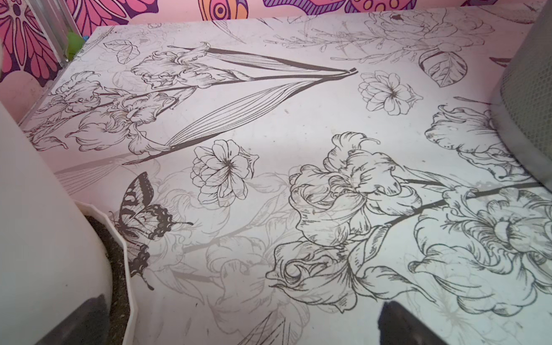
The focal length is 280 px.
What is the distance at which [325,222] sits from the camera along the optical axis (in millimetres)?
202

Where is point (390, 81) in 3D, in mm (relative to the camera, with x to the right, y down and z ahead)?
(115, -88, 298)

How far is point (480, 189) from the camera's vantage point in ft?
0.73

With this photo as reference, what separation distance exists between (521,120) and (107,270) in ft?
0.99

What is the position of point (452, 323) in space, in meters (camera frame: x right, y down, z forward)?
(0.094, 0.076, 0.169)

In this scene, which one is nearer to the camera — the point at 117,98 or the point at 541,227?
the point at 541,227

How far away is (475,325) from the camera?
0.17 m

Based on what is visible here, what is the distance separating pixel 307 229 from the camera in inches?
7.80

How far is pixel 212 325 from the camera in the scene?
161 mm

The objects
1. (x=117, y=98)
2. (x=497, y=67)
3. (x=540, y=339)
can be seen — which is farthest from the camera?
(x=497, y=67)

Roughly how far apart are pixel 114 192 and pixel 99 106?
113 millimetres

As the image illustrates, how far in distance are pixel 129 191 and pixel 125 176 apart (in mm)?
15

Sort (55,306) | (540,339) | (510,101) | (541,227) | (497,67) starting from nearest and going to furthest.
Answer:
1. (55,306)
2. (540,339)
3. (541,227)
4. (510,101)
5. (497,67)

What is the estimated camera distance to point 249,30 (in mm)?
366

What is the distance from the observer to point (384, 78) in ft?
0.99

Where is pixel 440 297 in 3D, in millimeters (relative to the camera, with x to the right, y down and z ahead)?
(92, 66, 177)

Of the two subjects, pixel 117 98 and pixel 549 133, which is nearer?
pixel 549 133

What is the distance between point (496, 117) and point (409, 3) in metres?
0.23

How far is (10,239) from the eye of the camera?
0.09 meters

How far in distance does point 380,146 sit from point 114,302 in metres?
0.22

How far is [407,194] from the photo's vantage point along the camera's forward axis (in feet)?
0.71

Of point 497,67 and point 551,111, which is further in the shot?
point 497,67

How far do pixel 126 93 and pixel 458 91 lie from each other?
33.6cm
